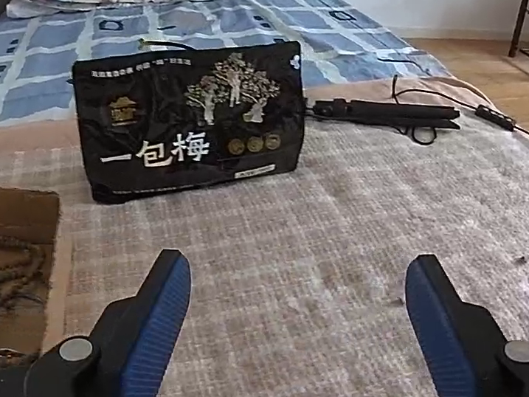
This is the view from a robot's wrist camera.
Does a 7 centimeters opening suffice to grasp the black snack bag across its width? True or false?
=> false
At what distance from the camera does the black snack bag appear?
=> roughly 43.5 centimeters
